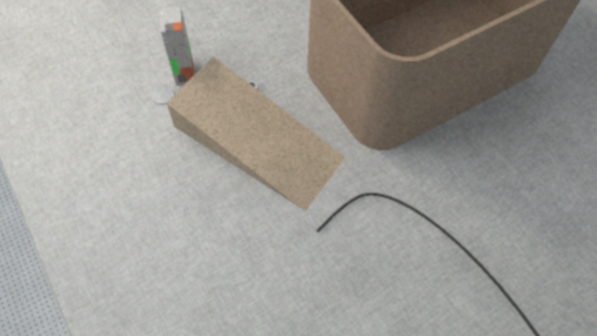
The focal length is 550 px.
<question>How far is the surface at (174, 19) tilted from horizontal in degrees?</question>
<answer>Roughly 1 degree</answer>
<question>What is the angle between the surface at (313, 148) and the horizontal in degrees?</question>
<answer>Roughly 15 degrees</answer>
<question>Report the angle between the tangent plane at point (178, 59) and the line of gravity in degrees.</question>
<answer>Roughly 0 degrees</answer>
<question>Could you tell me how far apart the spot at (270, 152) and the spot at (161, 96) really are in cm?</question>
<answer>Roughly 14.4 cm</answer>
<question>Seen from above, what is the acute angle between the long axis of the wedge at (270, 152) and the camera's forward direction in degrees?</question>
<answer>Roughly 57 degrees</answer>
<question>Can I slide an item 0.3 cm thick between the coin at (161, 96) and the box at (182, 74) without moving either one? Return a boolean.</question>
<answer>True</answer>
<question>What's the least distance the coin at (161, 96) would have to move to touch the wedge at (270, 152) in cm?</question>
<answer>Roughly 2.4 cm</answer>
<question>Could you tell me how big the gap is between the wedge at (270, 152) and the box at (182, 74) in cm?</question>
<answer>Roughly 1.8 cm</answer>
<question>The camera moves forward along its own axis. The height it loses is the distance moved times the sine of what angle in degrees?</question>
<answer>Roughly 62 degrees</answer>
